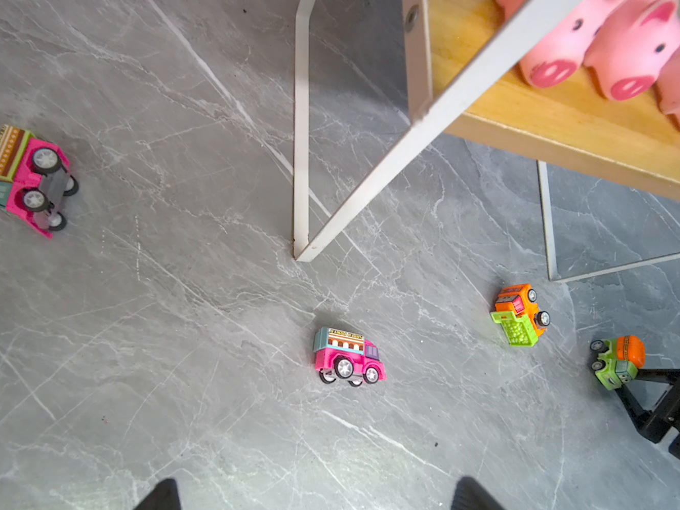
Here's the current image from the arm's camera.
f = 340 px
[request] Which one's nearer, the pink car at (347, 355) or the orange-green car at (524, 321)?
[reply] The pink car is closer to the camera.
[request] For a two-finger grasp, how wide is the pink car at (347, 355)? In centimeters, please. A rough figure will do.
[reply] Something like 3 centimeters.
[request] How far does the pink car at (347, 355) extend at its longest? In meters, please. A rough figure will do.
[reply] Best guess, 0.05 meters.
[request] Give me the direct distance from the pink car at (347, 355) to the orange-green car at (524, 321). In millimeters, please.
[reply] ~177 millimeters
